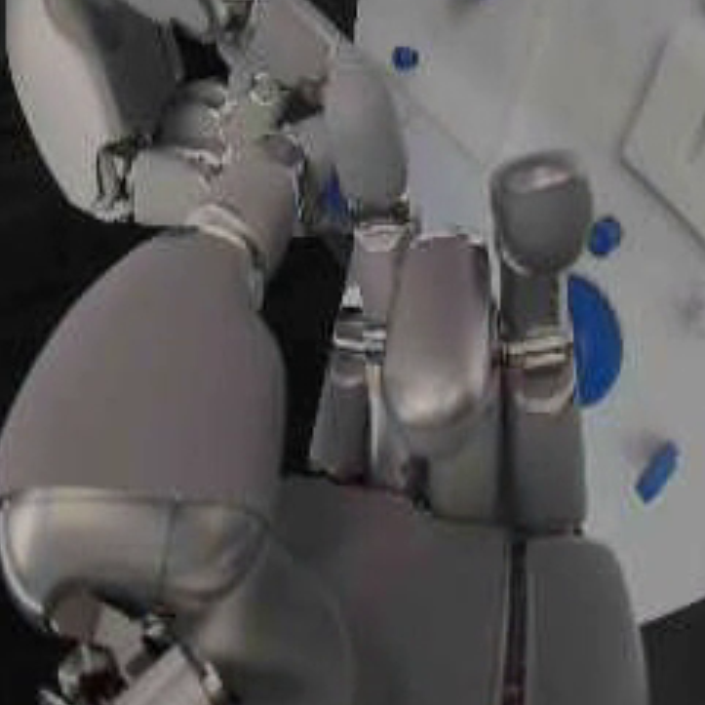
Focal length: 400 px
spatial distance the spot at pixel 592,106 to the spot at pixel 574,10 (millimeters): 38
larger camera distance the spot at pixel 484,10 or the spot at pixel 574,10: spot at pixel 484,10
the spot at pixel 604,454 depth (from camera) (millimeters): 216
